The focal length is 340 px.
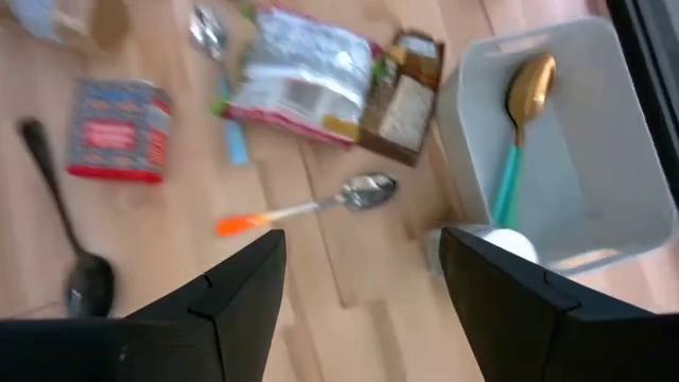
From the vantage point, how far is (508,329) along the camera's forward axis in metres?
0.078

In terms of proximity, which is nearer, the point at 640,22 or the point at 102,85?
the point at 102,85

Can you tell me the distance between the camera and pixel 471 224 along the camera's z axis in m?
0.305

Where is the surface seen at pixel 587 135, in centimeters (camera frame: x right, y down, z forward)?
(24.0, -5.2, 32.8)

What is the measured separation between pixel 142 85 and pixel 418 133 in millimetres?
247

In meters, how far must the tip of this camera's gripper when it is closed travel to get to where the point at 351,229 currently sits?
0.221

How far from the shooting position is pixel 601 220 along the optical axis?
32.7 cm

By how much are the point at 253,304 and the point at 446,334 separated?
300 millimetres

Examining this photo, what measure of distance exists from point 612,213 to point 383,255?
0.215 meters

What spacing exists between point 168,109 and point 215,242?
0.130 m

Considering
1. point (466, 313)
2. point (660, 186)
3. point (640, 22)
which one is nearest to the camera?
point (466, 313)

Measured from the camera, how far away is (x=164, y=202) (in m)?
0.319

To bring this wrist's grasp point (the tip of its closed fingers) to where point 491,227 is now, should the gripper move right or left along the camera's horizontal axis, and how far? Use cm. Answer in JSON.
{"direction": "right", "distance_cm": 10.6}

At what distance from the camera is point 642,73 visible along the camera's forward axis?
35.5cm

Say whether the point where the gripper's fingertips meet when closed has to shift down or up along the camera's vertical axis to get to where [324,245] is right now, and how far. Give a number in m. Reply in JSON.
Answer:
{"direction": "down", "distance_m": 0.034}

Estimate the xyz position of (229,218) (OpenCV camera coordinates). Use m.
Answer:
(-0.100, 0.026, 0.321)

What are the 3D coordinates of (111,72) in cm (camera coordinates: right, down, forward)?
(-21.5, -11.2, 32.6)

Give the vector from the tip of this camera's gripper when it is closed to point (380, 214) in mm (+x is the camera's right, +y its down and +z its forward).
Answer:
(30, 6, 223)

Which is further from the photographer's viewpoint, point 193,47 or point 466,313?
point 193,47

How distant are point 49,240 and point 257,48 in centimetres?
25.4

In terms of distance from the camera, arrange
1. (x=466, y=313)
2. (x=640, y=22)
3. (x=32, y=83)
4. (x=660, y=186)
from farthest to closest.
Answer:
(x=640, y=22)
(x=32, y=83)
(x=660, y=186)
(x=466, y=313)

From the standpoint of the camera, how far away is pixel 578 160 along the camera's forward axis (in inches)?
13.51

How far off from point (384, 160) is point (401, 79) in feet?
0.261

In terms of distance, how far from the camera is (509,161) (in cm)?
32.9

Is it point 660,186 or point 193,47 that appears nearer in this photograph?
point 660,186

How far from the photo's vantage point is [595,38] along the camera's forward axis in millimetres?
287

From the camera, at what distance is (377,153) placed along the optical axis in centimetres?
33.7
